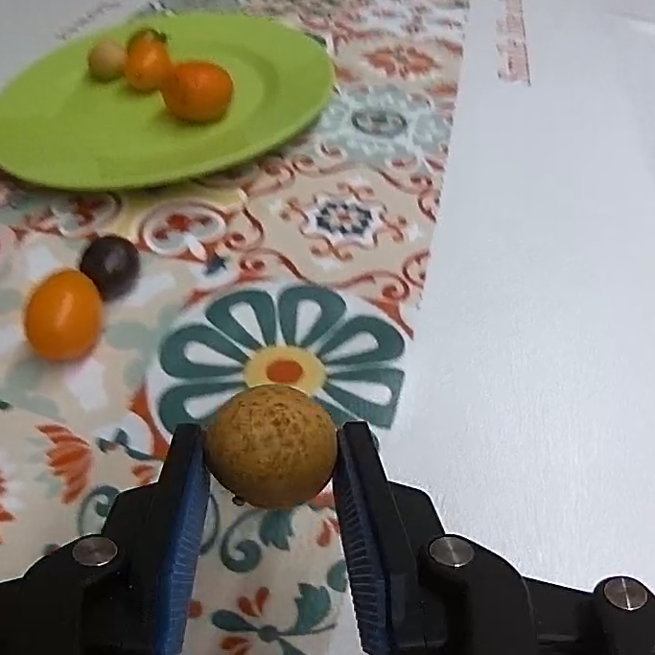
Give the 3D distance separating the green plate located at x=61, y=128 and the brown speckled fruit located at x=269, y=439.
Around 11.5 inches
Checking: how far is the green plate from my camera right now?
Around 13.2 inches
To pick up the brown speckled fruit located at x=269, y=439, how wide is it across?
Around 0.9 inches
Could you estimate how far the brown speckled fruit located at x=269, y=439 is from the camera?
Around 4.0 inches
